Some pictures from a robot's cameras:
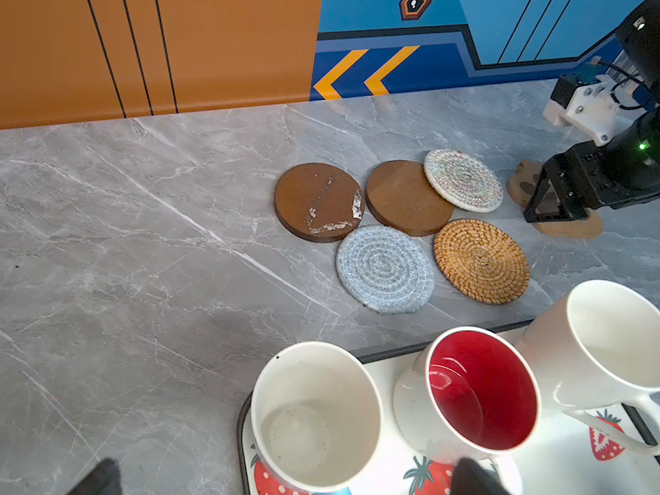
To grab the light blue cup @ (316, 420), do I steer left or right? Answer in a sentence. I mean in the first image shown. The side of the gripper that the light blue cup @ (316, 420) is on is the right.
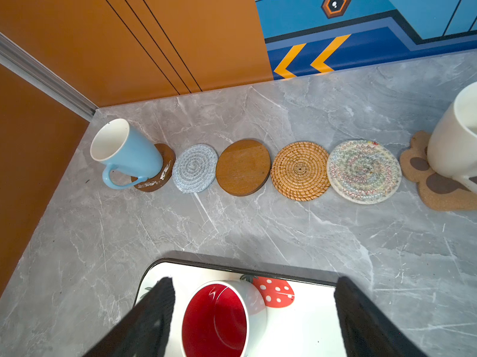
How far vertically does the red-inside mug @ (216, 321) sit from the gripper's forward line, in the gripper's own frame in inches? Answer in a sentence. In the end effector frame, the vertical misalignment between the approach axis and the red-inside mug @ (216, 321) is 8.5in down.
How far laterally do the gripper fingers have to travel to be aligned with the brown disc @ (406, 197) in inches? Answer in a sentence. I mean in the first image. The left-right offset of the brown disc @ (406, 197) with respect to the end effector is 6.0in right.
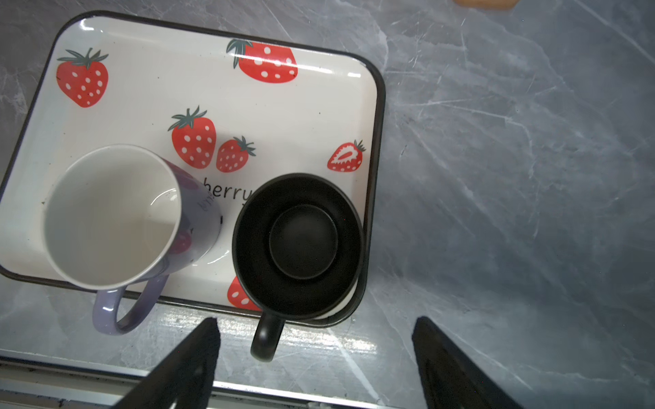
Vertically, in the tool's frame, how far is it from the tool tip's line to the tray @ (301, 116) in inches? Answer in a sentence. The gripper-frame vertical offset from the gripper line to the tray @ (301, 116) comes out to 1.9in up.
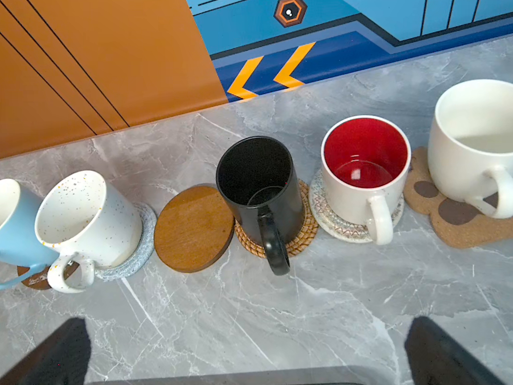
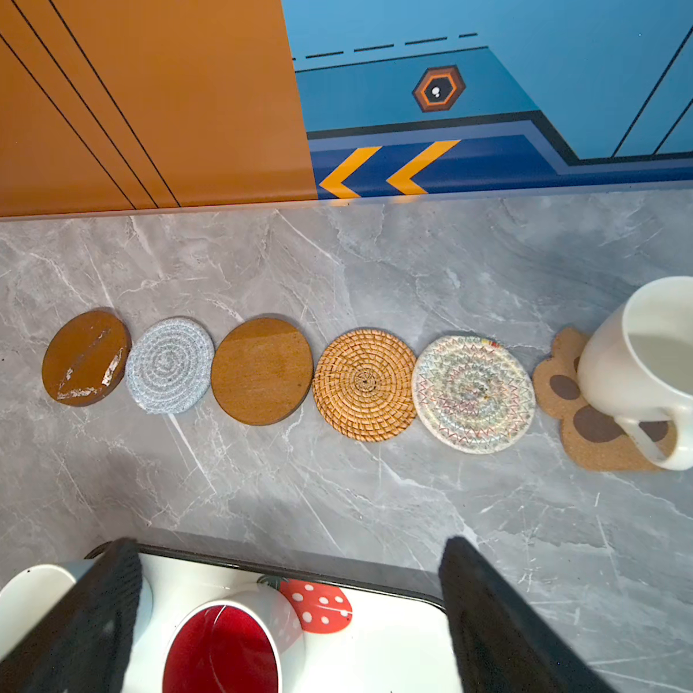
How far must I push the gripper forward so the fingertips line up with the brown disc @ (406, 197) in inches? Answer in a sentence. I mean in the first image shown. Ignoring sideways offset, the brown disc @ (406, 197) is ahead of the fingertips along the gripper's pointing direction by 15.3in.
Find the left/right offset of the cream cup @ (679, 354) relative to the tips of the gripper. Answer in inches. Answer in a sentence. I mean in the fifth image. I need to move sideways to line up with the cream cup @ (679, 354), and the move is 11.7in right.
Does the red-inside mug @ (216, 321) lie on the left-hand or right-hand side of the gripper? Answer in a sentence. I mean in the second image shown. To line up with the red-inside mug @ (216, 321), the gripper must shift left.
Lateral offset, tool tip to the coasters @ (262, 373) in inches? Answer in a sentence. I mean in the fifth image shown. Relative to the jaws, the side-to-side position of the coasters @ (262, 373) is 1.2in left.
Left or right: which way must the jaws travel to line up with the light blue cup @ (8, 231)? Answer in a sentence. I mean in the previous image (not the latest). To grasp the light blue cup @ (8, 231), the jaws have to slide left.
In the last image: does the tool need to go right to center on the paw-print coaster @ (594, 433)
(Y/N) Y
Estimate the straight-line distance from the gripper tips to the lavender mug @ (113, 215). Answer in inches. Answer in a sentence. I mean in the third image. The gap between the jaw tips and the lavender mug @ (113, 215) is about 7.7in.
